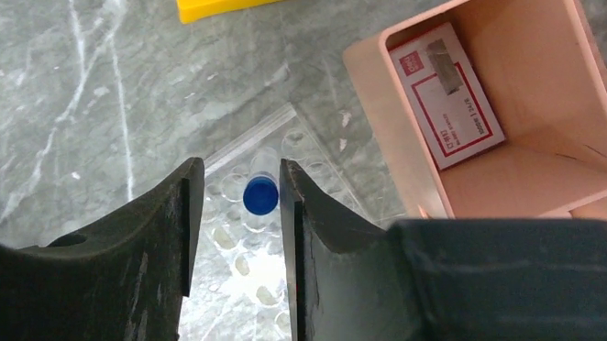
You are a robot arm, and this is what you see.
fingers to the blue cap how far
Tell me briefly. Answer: Measured at the fingertips, my distance to the blue cap is 1.2 cm.
